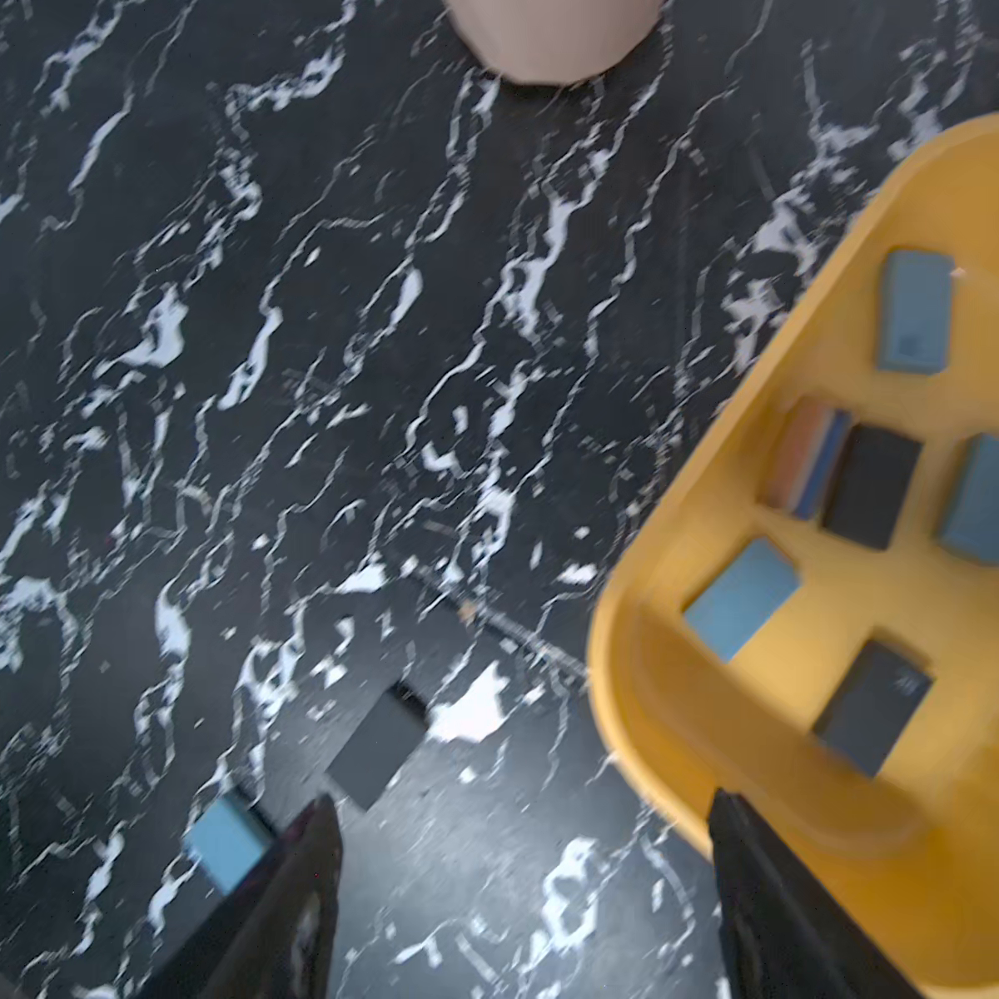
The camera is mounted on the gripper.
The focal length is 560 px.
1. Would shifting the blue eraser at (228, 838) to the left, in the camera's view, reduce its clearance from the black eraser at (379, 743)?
no
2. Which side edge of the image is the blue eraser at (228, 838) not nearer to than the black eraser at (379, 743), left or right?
right
